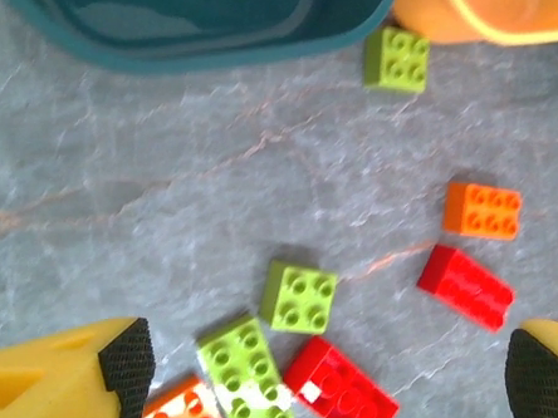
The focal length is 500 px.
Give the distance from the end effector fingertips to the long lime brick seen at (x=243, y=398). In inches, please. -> The fingertips are 7.2 inches from the long lime brick seen at (x=243, y=398).
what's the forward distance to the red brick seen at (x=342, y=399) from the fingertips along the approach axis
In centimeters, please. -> Approximately 11.4 centimeters.
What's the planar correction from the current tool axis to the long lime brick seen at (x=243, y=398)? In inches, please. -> Aligning the claw with the long lime brick seen at (x=243, y=398) in the end effector's frame takes 1.7 inches left and 5.7 inches down.
